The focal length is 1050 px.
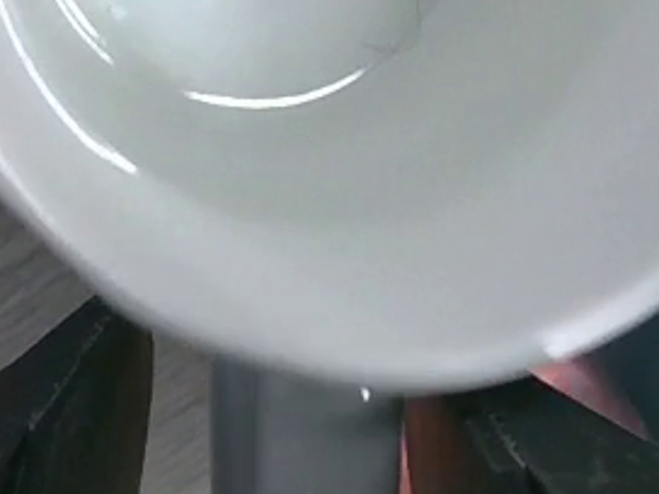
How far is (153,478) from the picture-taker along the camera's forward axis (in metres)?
0.196

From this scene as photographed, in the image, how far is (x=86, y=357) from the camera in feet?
0.368

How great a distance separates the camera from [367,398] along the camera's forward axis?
0.367 ft

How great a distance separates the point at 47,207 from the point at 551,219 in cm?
4.9

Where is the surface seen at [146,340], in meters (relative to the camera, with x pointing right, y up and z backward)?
(-0.024, -0.012, -0.139)

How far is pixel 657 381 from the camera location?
116mm

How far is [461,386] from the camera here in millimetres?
97

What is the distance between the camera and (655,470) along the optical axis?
0.085 metres

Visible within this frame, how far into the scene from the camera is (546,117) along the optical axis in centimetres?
11.2

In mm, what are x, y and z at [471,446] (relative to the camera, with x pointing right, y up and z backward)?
(12, -18, -94)

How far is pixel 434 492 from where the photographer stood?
11.1 centimetres

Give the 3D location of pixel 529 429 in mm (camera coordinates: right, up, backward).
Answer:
(18, -16, -94)

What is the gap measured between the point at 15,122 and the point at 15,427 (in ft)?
0.089

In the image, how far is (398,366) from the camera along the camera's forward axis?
94 millimetres
